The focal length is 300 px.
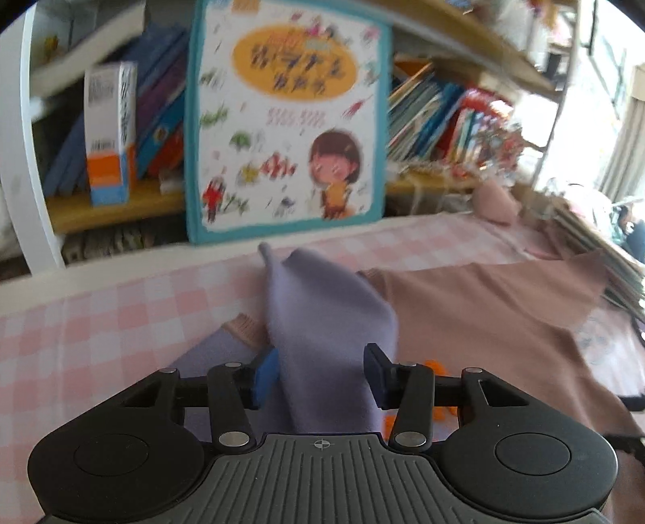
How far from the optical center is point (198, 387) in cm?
8.1

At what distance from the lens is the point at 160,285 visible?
232 millimetres

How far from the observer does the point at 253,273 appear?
0.874 feet

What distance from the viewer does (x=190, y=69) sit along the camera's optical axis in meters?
0.21

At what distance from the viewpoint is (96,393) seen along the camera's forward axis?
0.471 ft

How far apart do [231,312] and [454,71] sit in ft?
1.99

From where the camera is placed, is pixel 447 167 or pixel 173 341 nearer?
pixel 173 341

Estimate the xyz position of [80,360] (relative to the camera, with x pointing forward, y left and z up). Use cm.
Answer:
(15.7, 17.4, -5.9)

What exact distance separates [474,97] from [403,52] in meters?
0.16

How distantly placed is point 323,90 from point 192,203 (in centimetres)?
18.5

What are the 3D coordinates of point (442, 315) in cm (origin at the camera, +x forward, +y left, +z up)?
(24.4, -10.1, -3.2)

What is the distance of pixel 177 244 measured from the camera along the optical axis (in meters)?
0.29

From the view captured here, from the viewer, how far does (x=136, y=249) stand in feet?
0.93

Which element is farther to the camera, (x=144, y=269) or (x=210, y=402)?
(x=144, y=269)

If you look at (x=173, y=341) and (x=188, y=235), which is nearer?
(x=173, y=341)

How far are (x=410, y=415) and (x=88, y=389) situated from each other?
0.639 feet

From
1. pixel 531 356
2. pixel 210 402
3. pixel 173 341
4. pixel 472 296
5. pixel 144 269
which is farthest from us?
pixel 472 296

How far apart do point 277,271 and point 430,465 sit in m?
0.17

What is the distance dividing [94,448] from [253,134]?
0.29 metres

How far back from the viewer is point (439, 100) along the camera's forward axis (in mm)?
433

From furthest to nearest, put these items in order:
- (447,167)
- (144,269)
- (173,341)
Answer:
1. (447,167)
2. (144,269)
3. (173,341)

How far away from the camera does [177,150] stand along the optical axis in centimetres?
29.5

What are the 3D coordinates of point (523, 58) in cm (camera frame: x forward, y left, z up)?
(33.5, -35.4, 38.9)
